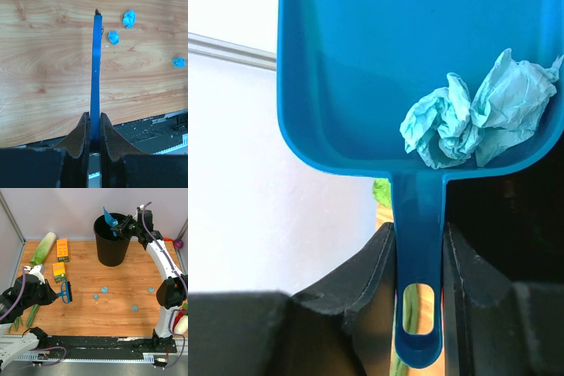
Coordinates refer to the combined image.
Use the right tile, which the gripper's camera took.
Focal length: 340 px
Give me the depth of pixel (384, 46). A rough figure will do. ~15 cm
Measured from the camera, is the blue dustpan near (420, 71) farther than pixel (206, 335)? Yes
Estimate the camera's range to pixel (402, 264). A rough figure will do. ~13 cm
